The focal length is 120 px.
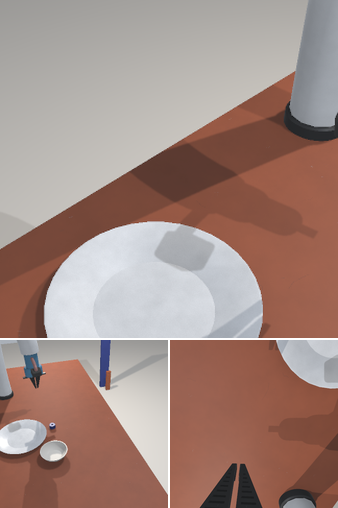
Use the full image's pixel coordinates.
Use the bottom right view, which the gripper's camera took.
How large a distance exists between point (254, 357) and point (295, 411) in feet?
0.398

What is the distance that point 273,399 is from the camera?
0.737 feet

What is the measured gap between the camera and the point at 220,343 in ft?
0.623

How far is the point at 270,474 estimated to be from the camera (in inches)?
11.36

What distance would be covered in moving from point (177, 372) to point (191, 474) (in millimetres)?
228

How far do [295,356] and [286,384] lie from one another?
44 mm

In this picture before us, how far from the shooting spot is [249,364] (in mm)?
202

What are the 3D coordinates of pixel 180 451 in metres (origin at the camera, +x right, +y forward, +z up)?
(-0.165, 0.259, -0.062)

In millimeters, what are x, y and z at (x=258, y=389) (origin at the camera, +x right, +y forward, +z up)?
(9, 217, 62)

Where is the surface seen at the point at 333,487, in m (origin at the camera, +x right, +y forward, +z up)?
(0.197, 0.307, -0.157)

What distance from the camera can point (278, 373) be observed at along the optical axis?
0.209 metres

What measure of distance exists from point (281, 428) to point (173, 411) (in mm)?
219

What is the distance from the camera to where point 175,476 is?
284mm

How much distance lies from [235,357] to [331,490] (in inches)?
14.80

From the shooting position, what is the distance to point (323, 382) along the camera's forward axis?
20.0cm

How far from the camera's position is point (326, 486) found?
1.001 feet

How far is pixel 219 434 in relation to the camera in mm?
247

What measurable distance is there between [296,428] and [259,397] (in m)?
0.099
